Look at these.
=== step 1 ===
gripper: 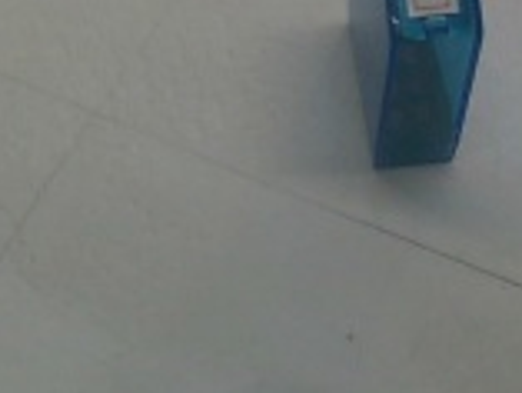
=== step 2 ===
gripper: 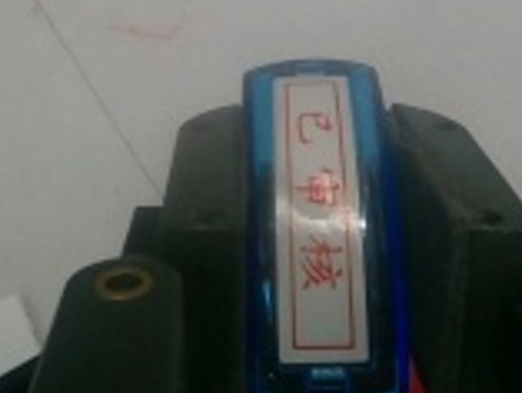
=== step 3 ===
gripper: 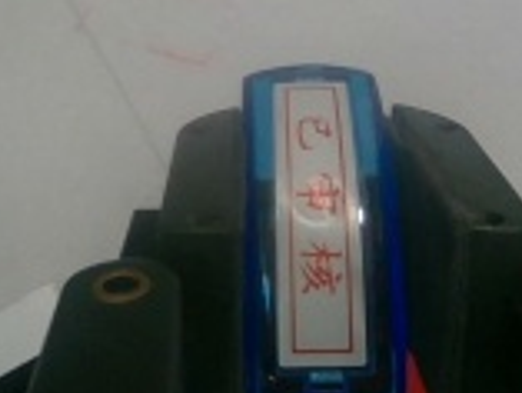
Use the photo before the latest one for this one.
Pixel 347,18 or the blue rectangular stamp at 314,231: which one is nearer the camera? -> The blue rectangular stamp at 314,231
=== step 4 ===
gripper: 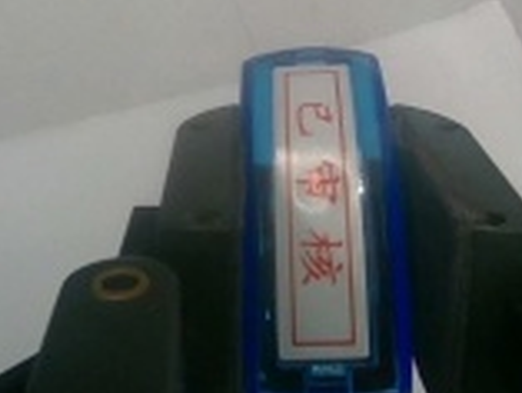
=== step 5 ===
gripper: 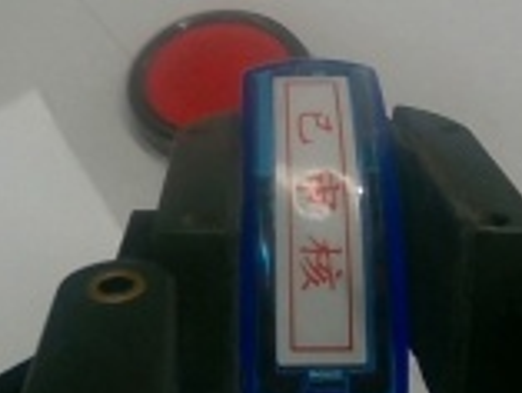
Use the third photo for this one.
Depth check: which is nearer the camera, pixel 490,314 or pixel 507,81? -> Pixel 490,314
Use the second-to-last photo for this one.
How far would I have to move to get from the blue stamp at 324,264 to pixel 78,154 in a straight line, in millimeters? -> Approximately 87 millimetres
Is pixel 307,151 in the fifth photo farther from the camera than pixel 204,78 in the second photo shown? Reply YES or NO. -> NO
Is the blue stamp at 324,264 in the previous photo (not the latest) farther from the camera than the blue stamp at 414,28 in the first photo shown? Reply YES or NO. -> NO
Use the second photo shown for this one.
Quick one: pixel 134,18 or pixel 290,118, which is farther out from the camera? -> Pixel 134,18
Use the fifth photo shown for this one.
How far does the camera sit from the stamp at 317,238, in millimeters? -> Approximately 87 millimetres
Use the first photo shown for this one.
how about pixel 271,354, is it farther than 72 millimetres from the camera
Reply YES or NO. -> YES
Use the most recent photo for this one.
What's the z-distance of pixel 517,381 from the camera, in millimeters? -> Approximately 79 millimetres
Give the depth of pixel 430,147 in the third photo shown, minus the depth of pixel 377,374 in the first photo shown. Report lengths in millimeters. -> -78 millimetres
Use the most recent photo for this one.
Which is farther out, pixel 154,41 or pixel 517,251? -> Pixel 154,41
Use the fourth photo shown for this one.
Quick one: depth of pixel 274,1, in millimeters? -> Approximately 166 millimetres
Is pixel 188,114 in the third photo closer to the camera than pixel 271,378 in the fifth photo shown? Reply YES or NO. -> NO
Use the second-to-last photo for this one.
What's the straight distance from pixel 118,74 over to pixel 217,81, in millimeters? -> Approximately 23 millimetres
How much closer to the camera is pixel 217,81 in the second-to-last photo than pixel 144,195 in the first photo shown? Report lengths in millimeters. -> 34 millimetres
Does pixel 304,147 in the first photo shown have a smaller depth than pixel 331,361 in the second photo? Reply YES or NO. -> NO
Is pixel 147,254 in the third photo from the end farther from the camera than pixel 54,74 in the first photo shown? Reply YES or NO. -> NO
